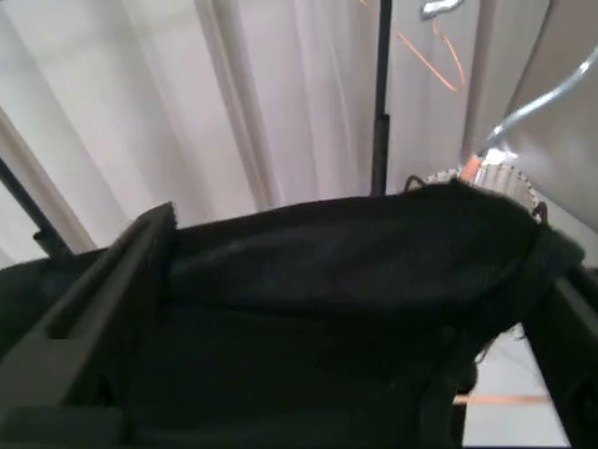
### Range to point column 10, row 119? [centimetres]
97.7 centimetres

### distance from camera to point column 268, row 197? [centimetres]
146.3 centimetres

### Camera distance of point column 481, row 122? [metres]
1.747 metres

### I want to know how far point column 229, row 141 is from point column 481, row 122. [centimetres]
113.4 centimetres

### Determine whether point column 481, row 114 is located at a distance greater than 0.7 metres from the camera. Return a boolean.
true

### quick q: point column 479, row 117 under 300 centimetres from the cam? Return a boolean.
true

